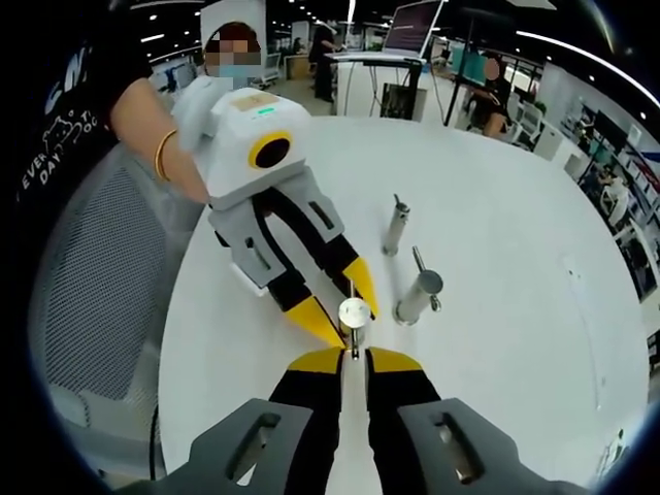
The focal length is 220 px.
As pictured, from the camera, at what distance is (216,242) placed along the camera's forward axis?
23.2 cm

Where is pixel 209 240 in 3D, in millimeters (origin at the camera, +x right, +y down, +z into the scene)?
(-165, -13, 233)

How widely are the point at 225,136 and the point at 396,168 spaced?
0.296m

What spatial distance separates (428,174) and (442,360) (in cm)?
28.3

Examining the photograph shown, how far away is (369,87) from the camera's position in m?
1.477

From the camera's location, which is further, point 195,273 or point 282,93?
point 282,93

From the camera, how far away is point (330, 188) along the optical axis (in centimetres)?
29.3

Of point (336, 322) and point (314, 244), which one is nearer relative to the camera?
point (314, 244)

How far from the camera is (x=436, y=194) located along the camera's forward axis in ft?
0.976

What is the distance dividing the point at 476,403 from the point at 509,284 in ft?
0.488

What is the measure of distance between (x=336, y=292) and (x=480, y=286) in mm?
159

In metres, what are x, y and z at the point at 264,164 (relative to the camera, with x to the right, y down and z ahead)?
(-0.045, -0.049, 0.111)

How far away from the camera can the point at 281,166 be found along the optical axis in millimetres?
129

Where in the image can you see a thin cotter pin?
[354,344]

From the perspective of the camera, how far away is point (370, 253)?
231 millimetres

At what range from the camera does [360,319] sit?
0.122m

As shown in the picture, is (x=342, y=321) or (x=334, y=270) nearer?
(x=342, y=321)

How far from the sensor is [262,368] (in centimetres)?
15.7
